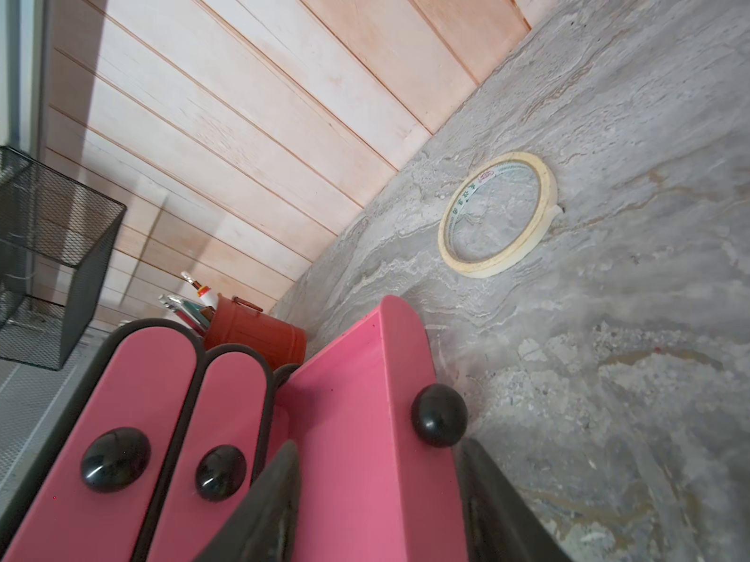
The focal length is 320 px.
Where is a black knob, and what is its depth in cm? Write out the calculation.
Location: (116, 458)
Endpoints: (100, 436), (131, 483)
Apparent span = √((131 − 100)² + (483 − 436)²) = 56 px
Physical span ≈ 3.0 cm
Distance = focal length × physical span / apparent span = 320 × 3.0 / 56 = 17.1 cm
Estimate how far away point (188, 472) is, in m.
0.206
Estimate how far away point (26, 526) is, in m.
0.152
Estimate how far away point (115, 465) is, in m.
0.170
